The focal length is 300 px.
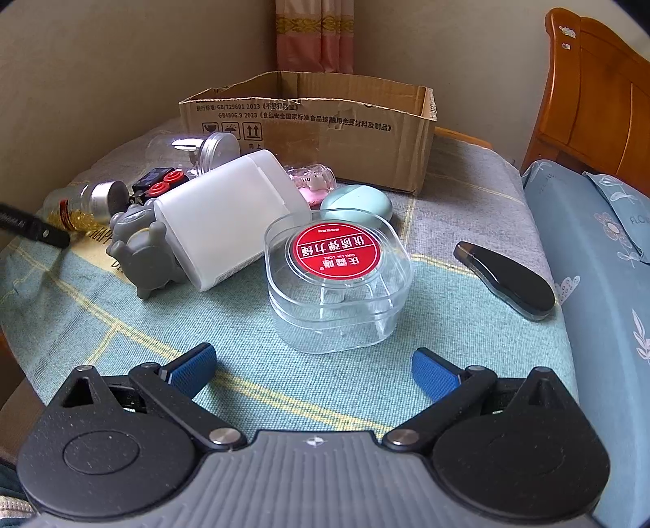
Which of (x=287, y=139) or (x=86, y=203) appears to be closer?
(x=86, y=203)

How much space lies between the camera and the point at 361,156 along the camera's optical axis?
0.810 feet

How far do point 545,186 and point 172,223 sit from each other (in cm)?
92.0

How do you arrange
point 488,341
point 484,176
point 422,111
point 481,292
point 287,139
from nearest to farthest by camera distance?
point 488,341 → point 481,292 → point 287,139 → point 484,176 → point 422,111

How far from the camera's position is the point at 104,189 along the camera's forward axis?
0.637 feet

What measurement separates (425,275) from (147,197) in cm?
22.5

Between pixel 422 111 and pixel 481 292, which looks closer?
pixel 481 292

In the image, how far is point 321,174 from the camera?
0.231m

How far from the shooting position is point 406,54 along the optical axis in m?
0.836

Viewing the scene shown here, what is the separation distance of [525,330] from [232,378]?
181mm

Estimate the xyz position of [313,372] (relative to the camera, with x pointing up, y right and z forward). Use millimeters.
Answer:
(-46, 0, 145)

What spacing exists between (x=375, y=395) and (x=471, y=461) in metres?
0.097

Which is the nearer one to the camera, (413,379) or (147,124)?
(413,379)

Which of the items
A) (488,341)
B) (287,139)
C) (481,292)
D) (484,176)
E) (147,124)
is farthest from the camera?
(147,124)

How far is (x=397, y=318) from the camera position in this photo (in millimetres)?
157

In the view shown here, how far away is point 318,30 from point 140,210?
0.799 m

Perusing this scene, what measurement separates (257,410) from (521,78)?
1245 millimetres

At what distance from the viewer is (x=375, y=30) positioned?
80.4cm

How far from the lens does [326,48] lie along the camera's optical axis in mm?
681

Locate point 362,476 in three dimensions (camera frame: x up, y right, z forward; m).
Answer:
(-0.034, 0.008, 0.043)

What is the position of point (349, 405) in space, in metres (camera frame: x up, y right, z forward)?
(-0.059, 0.016, 0.133)

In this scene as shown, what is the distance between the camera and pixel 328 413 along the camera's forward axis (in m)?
0.130

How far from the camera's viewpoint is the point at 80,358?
139 mm
